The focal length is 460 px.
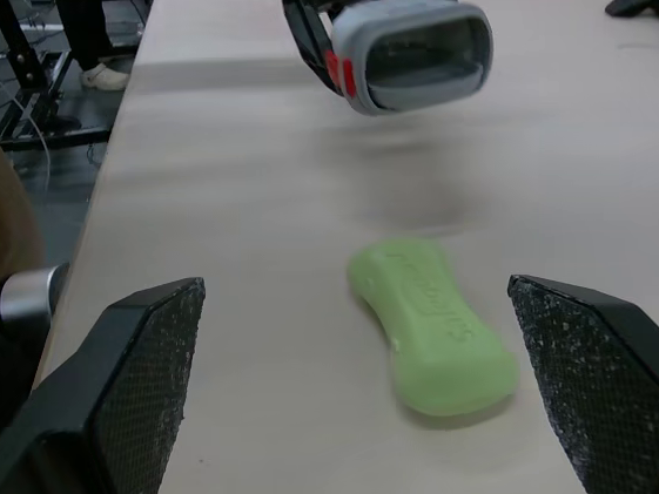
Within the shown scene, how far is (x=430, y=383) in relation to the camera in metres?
0.159

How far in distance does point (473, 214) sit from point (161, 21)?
1.445ft

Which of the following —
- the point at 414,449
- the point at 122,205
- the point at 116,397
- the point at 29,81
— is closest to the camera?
the point at 116,397

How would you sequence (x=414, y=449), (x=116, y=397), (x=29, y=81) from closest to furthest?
(x=116, y=397) → (x=414, y=449) → (x=29, y=81)

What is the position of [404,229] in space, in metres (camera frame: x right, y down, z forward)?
(0.040, -0.009, 0.245)

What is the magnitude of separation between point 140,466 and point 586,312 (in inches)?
2.91

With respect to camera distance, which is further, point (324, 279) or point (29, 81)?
point (29, 81)

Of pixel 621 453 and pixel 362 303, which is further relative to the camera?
pixel 362 303

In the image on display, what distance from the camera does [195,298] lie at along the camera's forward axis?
0.322 ft

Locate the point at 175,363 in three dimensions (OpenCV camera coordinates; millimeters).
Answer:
(-28, 21, 83)

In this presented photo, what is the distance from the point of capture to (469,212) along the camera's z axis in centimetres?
25.7

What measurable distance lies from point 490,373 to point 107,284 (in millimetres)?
177

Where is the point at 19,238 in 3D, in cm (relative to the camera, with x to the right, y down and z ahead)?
(-49.5, -1.3, 71.4)

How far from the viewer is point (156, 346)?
0.241ft

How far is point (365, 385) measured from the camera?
0.173 metres

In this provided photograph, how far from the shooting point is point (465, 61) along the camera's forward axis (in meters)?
0.211

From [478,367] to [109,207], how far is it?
22.4 cm

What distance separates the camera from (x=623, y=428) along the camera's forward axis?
68 millimetres

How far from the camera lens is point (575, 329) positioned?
7.9cm

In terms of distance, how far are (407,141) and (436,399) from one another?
207 millimetres

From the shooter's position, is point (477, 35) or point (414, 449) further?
point (477, 35)

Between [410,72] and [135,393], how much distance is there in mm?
187

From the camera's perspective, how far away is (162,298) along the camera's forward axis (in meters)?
0.080
